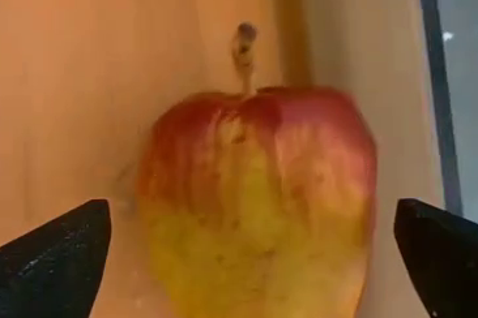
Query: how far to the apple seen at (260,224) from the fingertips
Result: Approximately 6 mm
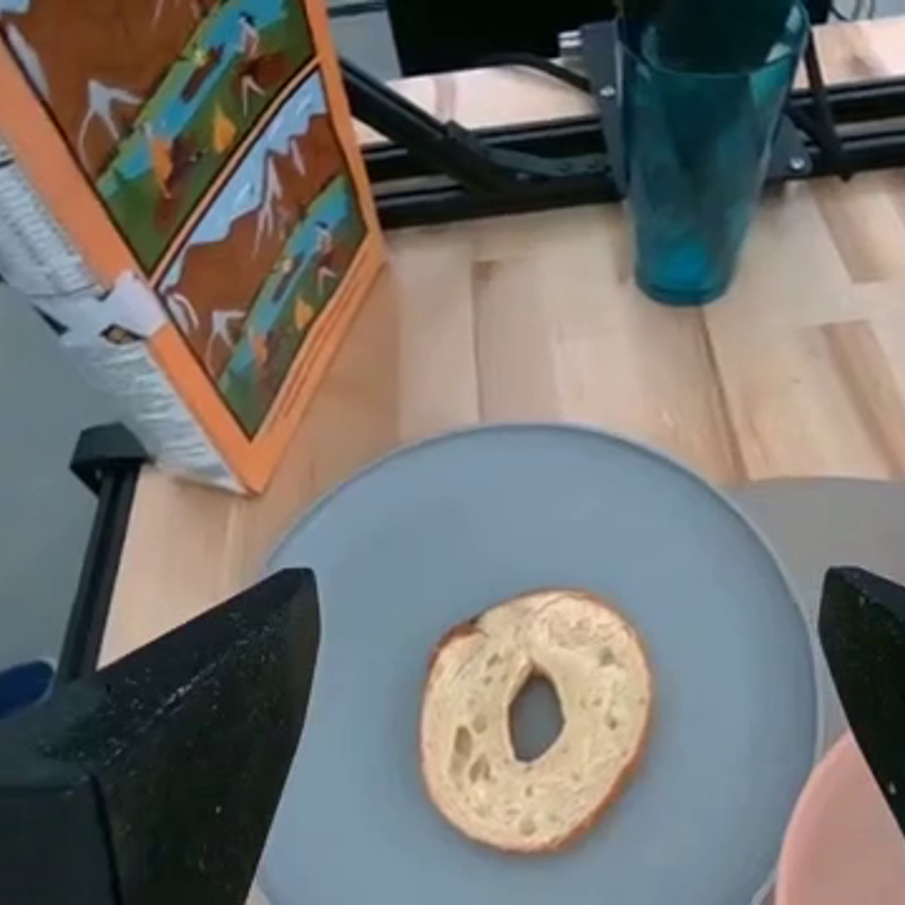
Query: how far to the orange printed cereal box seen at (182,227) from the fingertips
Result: Approximately 304 mm
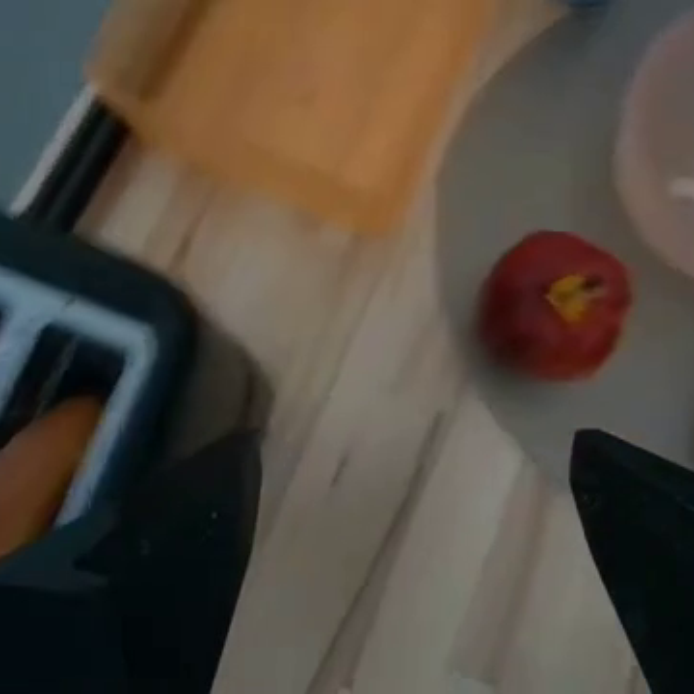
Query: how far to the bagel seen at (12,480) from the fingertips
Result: Approximately 147 mm
